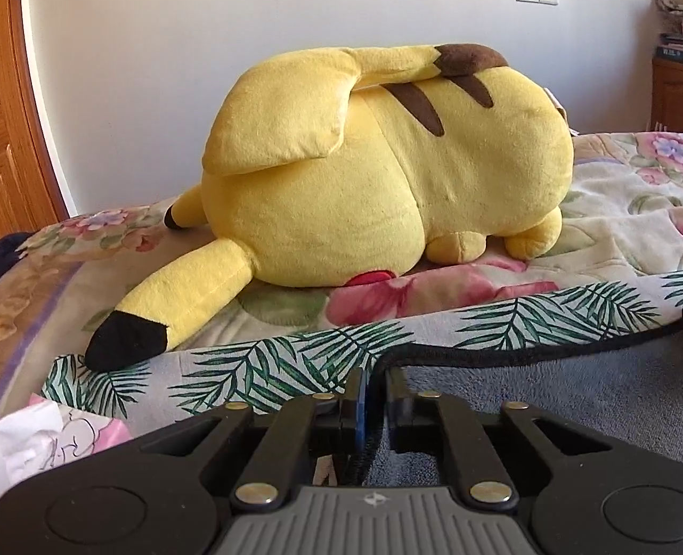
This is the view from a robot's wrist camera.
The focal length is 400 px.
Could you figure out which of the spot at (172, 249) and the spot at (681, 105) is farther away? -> spot at (681, 105)
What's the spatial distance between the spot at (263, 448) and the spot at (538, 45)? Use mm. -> 1504
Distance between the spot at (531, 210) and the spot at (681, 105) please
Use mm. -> 1401
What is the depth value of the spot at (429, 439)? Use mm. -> 93
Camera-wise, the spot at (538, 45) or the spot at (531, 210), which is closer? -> spot at (531, 210)
